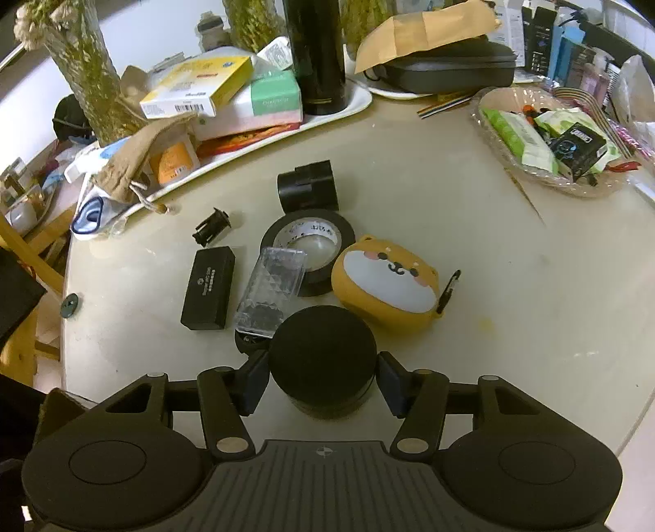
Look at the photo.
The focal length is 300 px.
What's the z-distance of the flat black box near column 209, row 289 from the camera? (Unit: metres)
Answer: Its depth is about 0.221 m.
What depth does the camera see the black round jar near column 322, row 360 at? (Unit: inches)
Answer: The black round jar near column 322, row 360 sits about 5.1 in away.
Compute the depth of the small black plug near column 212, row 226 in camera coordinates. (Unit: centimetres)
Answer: Estimated at 25.5 cm.
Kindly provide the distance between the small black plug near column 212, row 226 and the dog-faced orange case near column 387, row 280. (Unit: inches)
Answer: Estimated: 6.5 in.
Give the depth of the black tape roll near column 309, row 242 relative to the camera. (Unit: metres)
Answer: 0.245 m, roughly.
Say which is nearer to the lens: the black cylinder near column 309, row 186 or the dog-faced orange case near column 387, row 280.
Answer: The closer one is the dog-faced orange case.
